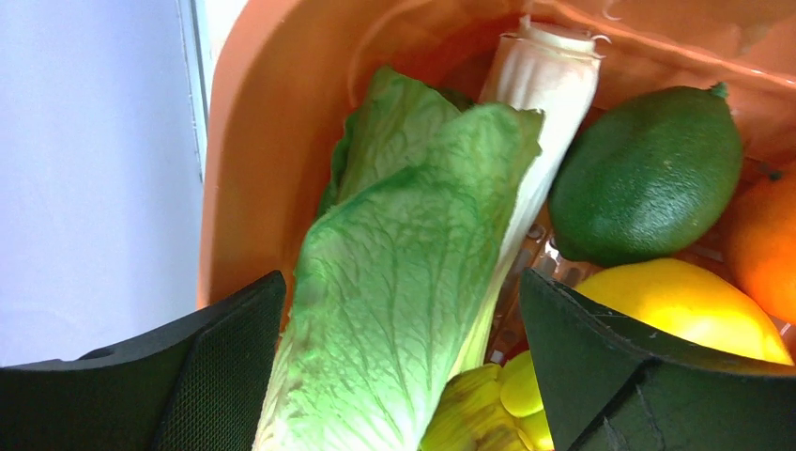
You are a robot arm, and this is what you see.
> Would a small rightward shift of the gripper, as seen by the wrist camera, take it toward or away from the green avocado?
Toward
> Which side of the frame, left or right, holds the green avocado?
Right
